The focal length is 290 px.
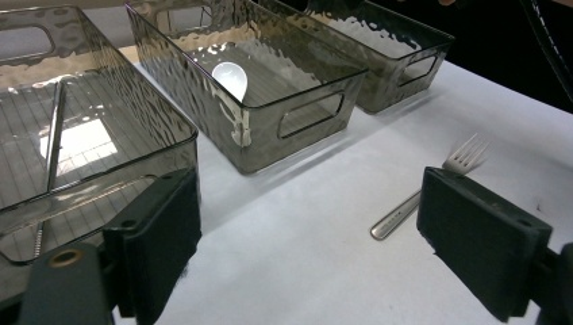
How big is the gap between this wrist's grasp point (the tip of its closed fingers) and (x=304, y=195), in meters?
0.156

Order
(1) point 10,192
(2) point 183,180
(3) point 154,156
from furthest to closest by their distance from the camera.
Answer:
(1) point 10,192 > (3) point 154,156 > (2) point 183,180

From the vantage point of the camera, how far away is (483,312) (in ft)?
0.690

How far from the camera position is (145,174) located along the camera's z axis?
7.13 inches

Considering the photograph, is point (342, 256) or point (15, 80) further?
point (15, 80)

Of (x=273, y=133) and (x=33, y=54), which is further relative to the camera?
(x=33, y=54)

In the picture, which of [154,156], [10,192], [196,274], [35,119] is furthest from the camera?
[35,119]

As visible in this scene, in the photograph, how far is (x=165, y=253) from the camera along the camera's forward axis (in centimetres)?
7.3

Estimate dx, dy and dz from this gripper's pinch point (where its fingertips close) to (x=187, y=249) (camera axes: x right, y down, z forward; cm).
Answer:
(-3.9, 1.8, -2.6)

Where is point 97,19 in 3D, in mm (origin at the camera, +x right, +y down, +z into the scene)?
(-271, -205, 417)

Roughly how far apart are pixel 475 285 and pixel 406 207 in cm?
20.7

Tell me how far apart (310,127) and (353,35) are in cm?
31.4

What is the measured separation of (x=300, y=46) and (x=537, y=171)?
1.032 ft

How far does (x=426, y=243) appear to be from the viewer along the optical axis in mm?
247

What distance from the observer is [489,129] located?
15.38 inches

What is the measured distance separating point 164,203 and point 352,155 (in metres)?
0.264

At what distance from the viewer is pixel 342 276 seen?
21.6 centimetres

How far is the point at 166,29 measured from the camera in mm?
400

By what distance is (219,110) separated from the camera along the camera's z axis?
0.843 feet

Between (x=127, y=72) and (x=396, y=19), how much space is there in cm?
39.5

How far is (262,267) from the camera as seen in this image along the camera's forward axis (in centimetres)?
21.4

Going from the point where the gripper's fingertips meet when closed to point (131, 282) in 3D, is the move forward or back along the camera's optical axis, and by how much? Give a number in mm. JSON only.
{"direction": "back", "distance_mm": 49}

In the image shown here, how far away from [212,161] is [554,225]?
335mm

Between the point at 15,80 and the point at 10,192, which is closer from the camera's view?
the point at 10,192

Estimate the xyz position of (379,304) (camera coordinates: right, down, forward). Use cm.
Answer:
(6.5, 9.9, 20.6)

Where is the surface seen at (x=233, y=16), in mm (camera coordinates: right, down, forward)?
(-80, -219, 439)

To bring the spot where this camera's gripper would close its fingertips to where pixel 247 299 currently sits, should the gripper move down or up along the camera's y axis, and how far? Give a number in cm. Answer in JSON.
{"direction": "down", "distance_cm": 8.5}
